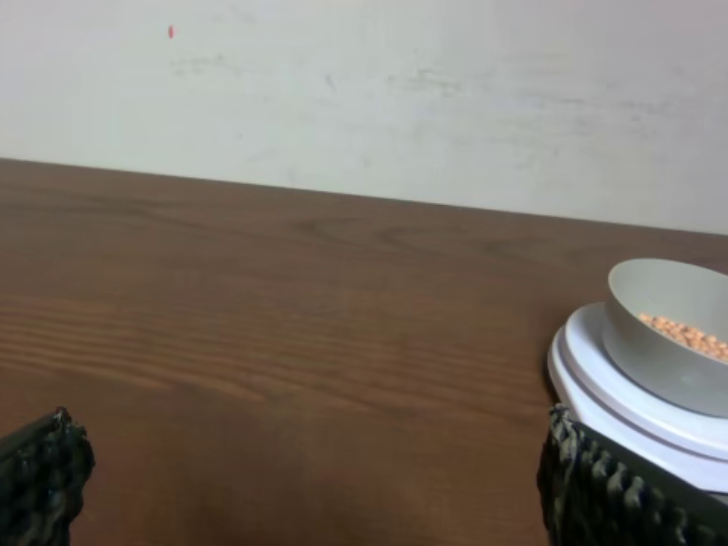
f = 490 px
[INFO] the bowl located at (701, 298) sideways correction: 26.9cm right
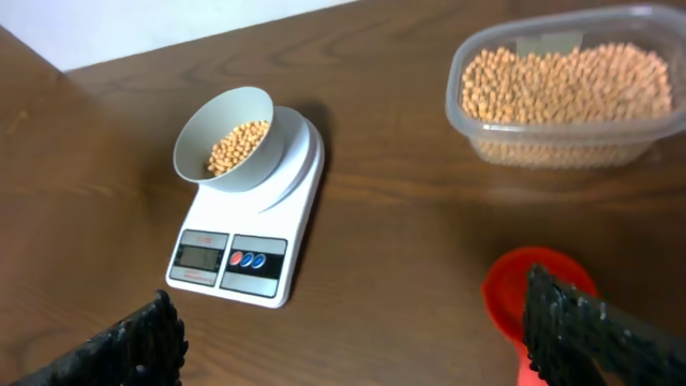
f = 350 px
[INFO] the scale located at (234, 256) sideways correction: 10.7cm left
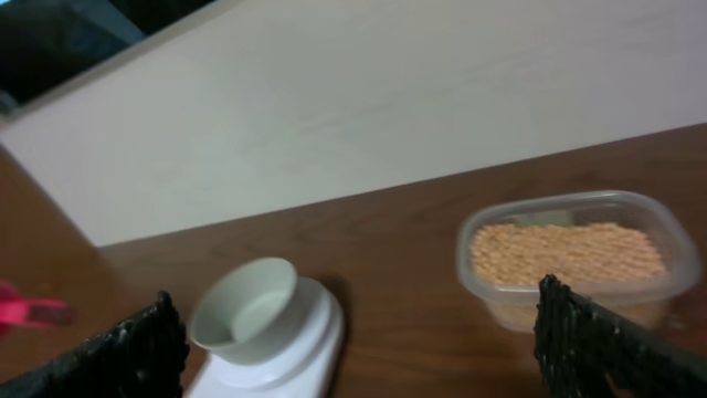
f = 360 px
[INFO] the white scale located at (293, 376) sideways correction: 5.4cm left
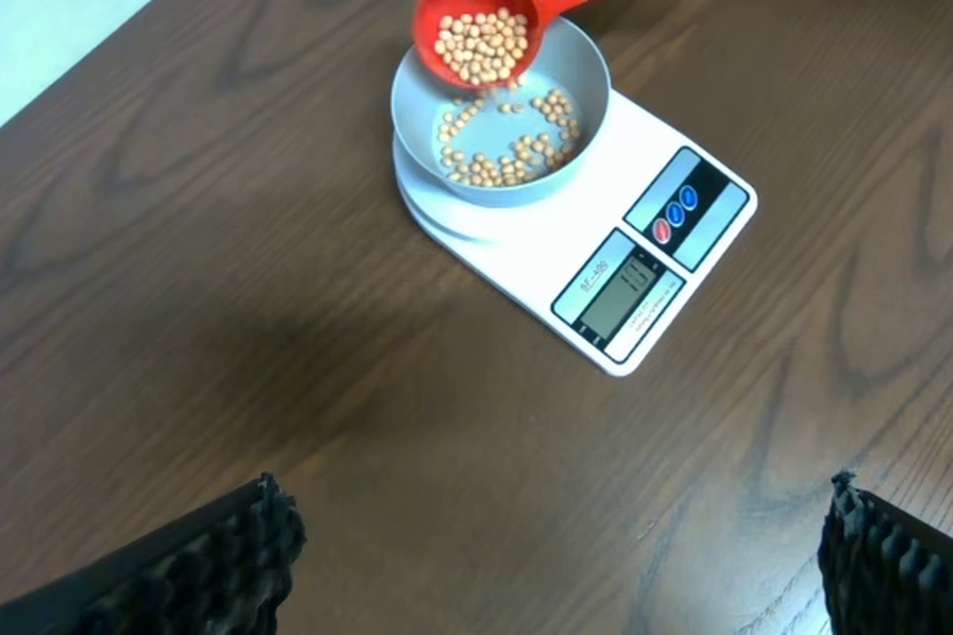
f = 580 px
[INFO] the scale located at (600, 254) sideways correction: 2.3cm right
